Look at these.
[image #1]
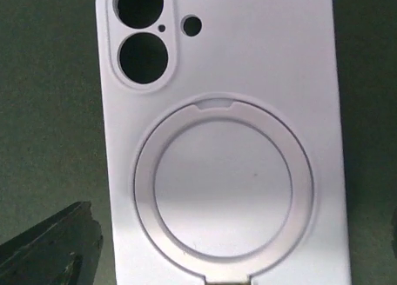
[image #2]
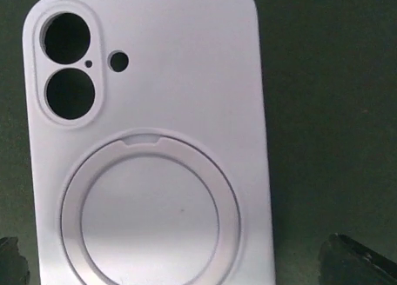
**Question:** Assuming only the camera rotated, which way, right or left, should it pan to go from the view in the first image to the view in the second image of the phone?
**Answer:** Right

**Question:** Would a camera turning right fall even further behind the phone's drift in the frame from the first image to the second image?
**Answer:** Yes

